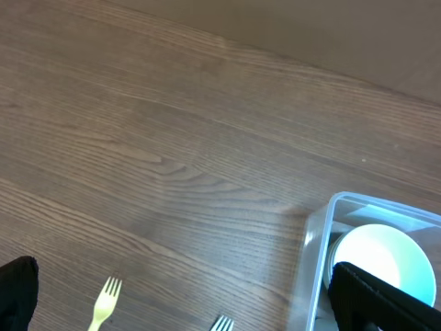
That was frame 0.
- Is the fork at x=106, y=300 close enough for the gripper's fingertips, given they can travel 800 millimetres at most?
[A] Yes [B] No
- A
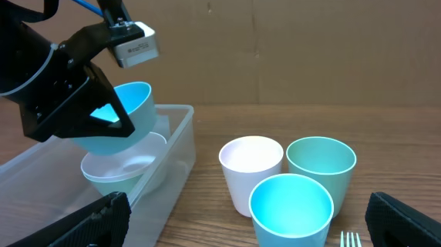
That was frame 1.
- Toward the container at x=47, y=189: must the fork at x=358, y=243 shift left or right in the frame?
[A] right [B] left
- B
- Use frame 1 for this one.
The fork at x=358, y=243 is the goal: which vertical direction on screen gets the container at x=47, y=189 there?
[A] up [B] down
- B
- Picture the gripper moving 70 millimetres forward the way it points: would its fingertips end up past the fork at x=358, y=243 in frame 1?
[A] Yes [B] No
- B
